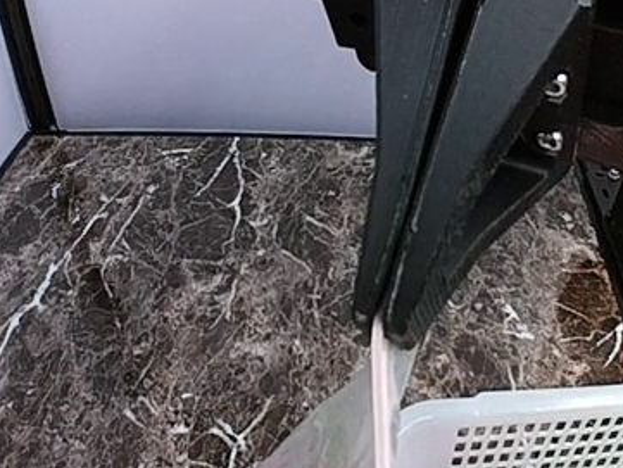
From the lens, the spot at pixel (547,351) is about 0.472 metres away.
The camera is separated from the spot at pixel (606,429) by 0.326 metres.
The spot at pixel (54,171) appears at a camera distance of 0.686 metres.
The straight-line distance between the spot at pixel (230,251) and the spot at pixel (606,429) is 0.377 metres.
Going straight from the spot at pixel (264,358) to the spot at pixel (547,351) covers 0.241 metres.
In the comparison between the spot at pixel (264,358) and the spot at pixel (230,251), the closer to the camera is the spot at pixel (264,358).
Along the camera's viewing axis, the spot at pixel (192,285) is 0.544 metres out.
Measured point to point, the spot at pixel (192,285) and the spot at pixel (592,271) are 0.386 metres apart.
